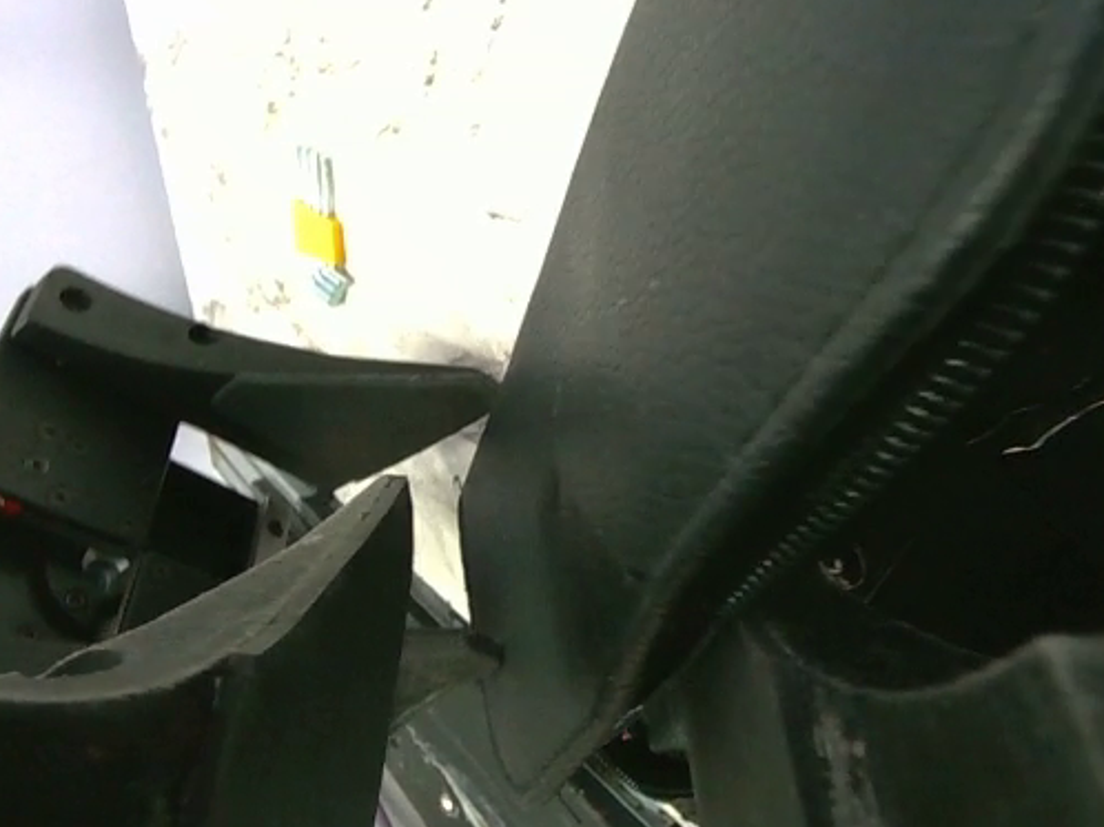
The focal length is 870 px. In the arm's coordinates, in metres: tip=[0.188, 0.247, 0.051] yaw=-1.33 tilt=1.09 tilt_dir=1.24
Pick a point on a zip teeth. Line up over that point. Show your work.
Zip teeth: pixel (1065, 229)
Going straight down, the gripper lands at: (541, 490)
Offset right in the picture ≈ 0.082 m
Offset up in the picture ≈ 0.059 m
Picture right, in the arm's axes = (cos(yaw), sin(yaw)) = (cos(-1.33), sin(-1.33)) = (0.238, -0.971)
Picture up, in the arm's axes = (-sin(yaw), cos(yaw)) = (0.971, 0.238)
Move = offset right · picture right + offset up · picture up = 0.082 · (0.238, -0.971) + 0.059 · (0.971, 0.238) = (0.077, -0.066) m
New position = tip + move = (0.188, 0.247) + (0.077, -0.066) = (0.265, 0.181) m
Length of the move = √(0.077² + (-0.066)²) = 0.101 m
Lined up already (within 0.02 m)? 0.101 ≥ 0.02, so no
